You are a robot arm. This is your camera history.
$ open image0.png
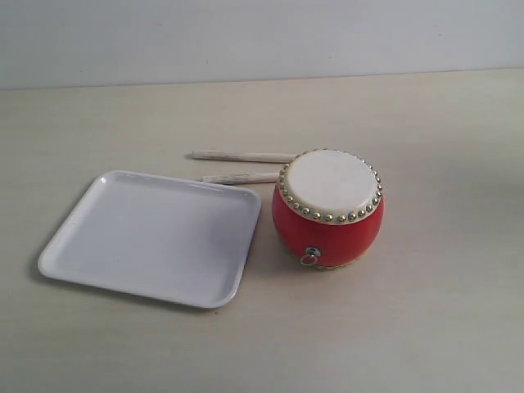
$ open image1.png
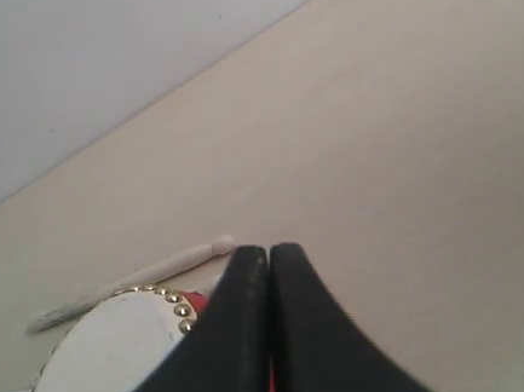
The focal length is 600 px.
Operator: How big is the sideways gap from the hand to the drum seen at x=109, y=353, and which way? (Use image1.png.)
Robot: Left 7.7 cm.
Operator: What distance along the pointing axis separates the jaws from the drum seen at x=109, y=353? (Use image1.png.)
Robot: 15.1 cm.
